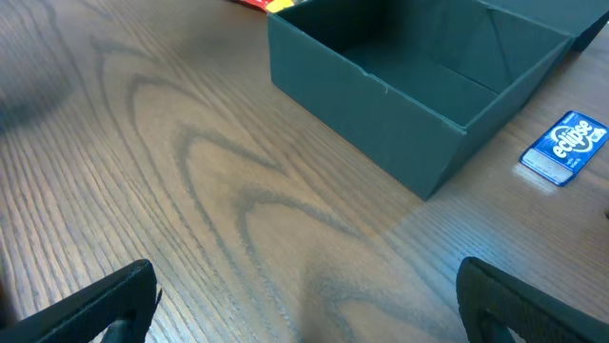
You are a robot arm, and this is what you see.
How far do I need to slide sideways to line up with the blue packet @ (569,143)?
Right 23.0 cm.
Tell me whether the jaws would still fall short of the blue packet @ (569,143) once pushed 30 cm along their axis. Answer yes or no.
No.
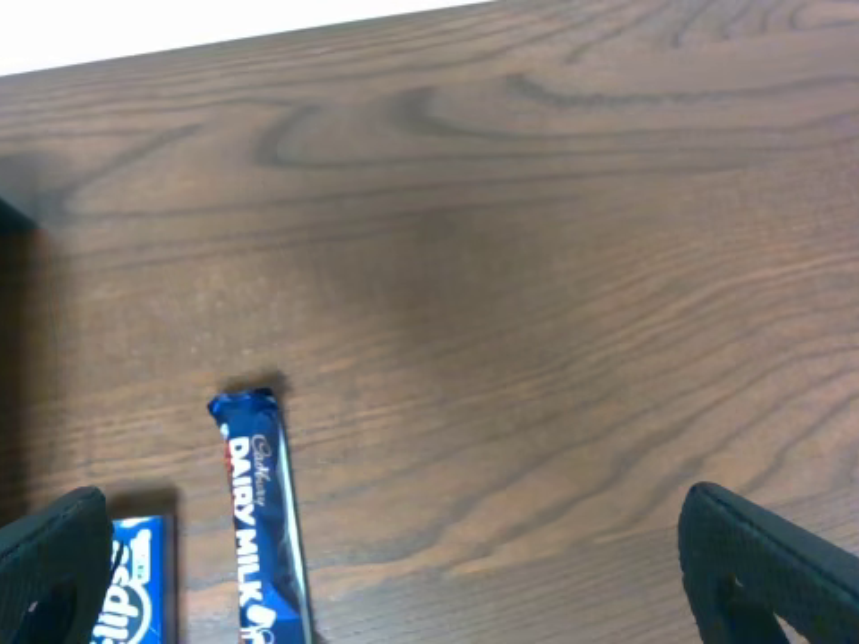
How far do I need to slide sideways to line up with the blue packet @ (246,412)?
Left 7.1 cm.
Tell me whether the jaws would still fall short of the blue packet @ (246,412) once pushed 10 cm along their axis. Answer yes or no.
Yes.
